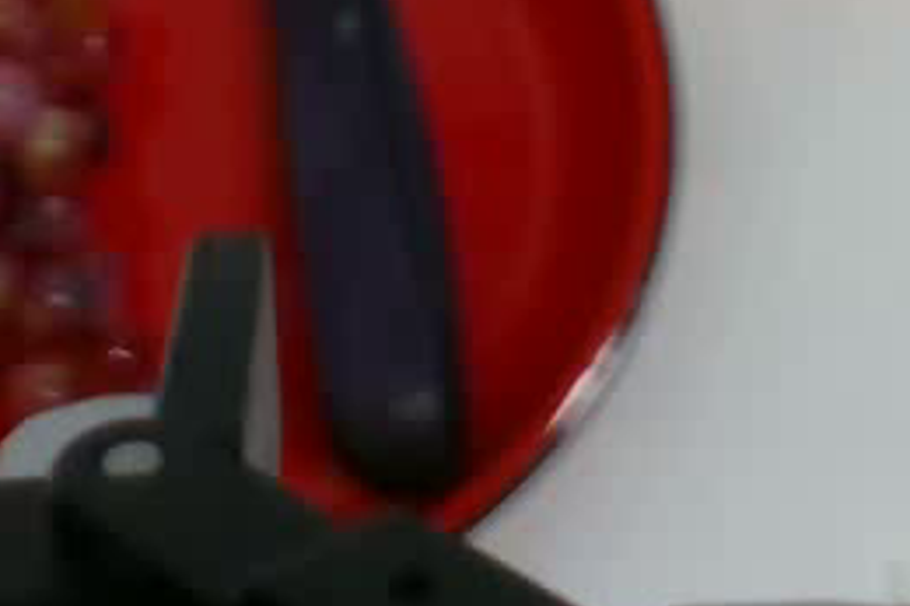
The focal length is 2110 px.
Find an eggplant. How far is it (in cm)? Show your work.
Pixel: (355, 124)
Endpoints: (280, 118), (418, 96)
Span in pixels = √((418 - 280)² + (118 - 96)²) = 140 px
True span ≈ 3.4 cm
Distance = focal length × true span / span in pixels = 2110 × 3.4 / 140 = 51.2 cm
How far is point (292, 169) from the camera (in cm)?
51.2
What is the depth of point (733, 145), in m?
0.53
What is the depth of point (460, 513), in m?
0.48
